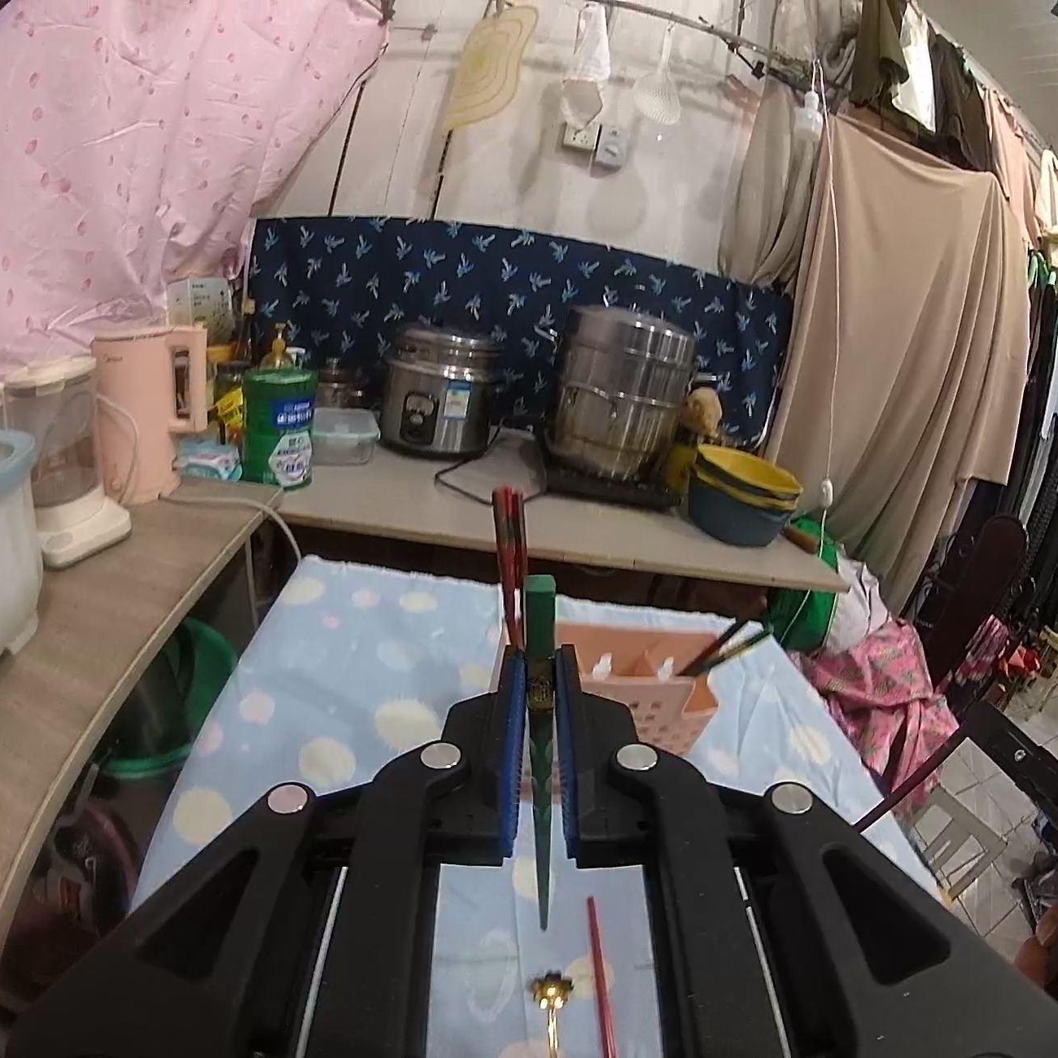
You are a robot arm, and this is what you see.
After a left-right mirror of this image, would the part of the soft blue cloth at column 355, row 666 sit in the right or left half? right
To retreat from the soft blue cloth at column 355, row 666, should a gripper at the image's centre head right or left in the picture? right
